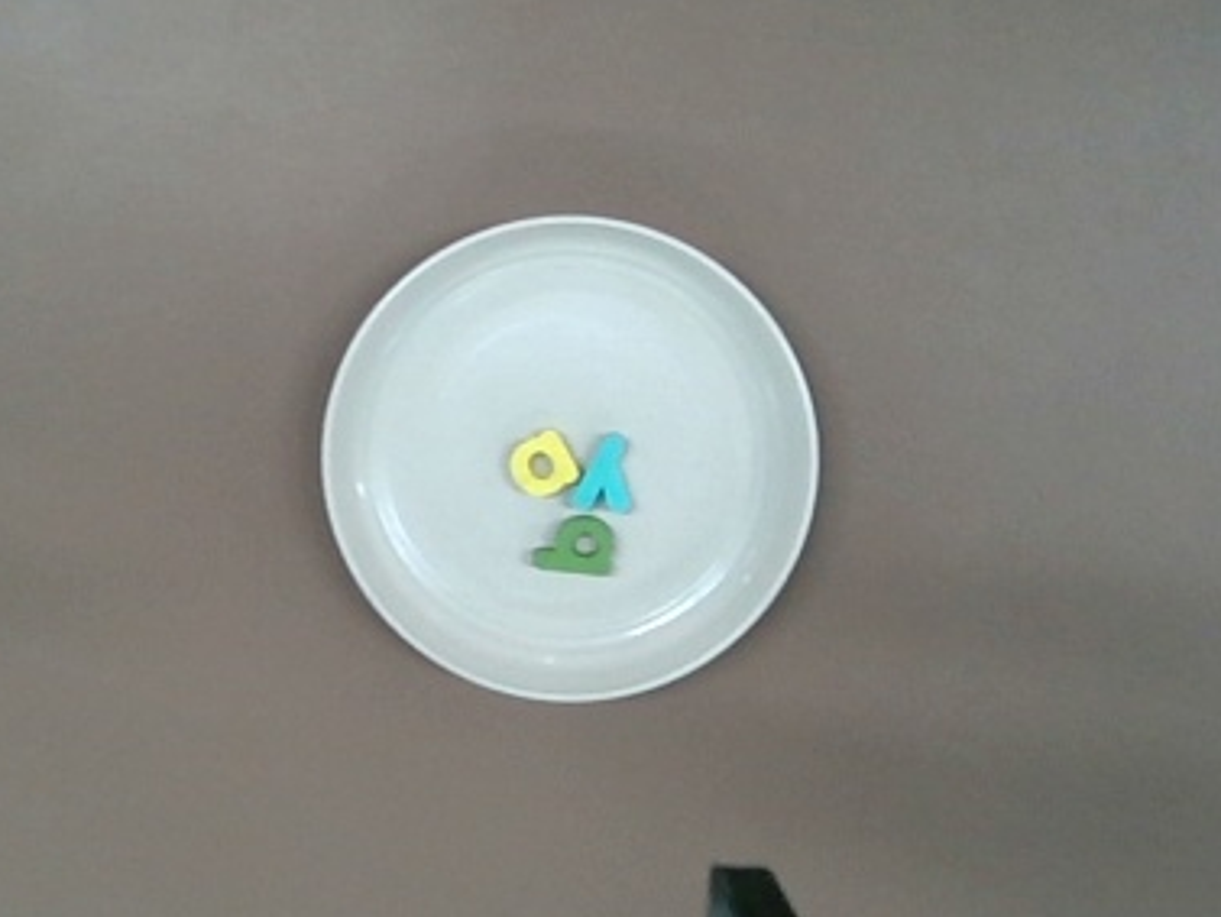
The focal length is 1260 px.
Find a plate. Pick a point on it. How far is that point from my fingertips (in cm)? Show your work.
Where the fingertips would meet: pixel (350, 892), depth ≈ 16.4 cm
Plate: pixel (578, 325), depth ≈ 51.2 cm
Forward = object depth − fingertip depth = 51.2 − 16.4 = 34.8 cm
Right of the fingertips ≈ 7.0 cm
Down from the fingertips ≈ -10.5 cm
Distance = √(forward² + right² + down²) = √(34.8² + 7.0² + (-10.5)²) = 37.0 cm
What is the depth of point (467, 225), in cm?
51.9
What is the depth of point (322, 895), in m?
0.57
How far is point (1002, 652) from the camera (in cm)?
51.4
